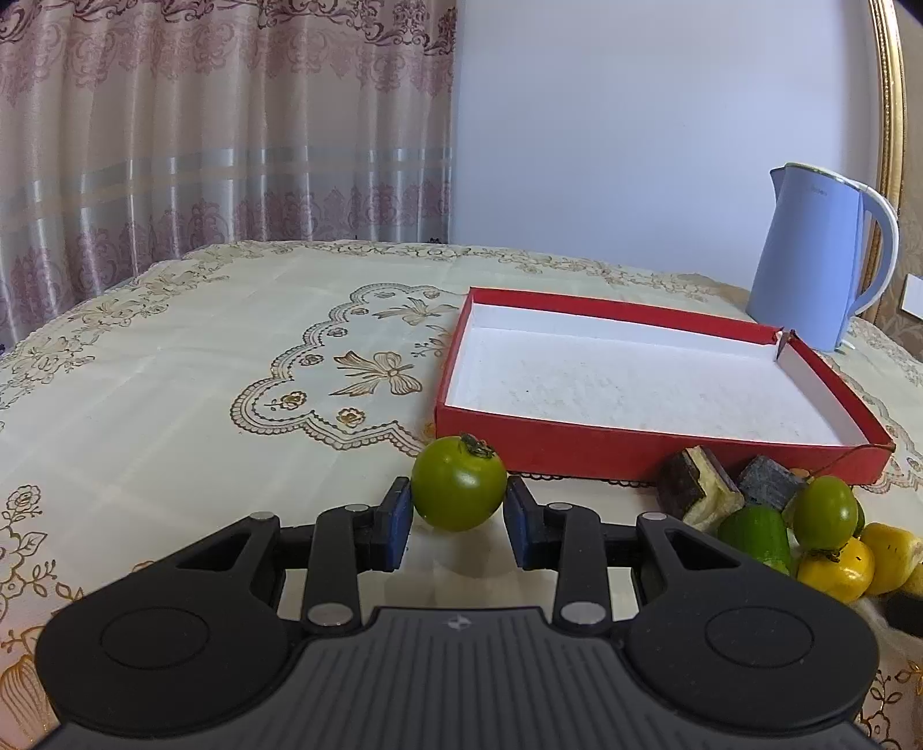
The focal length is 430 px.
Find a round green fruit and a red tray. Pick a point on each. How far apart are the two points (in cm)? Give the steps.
Round green fruit: at (460, 483), depth ≈ 13.6 cm
Red tray: at (583, 444), depth ≈ 19.7 cm
Gap in the image plane ≈ 5.9 cm
Depth gap = 19.7 - 13.6 = 6.1 cm
Distance = √(gap in the image plane² + depth gap²) = √(5.9² + 6.1²) = 8.5 cm
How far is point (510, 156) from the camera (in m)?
1.175
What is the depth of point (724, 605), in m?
0.055
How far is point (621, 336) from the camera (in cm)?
36.0
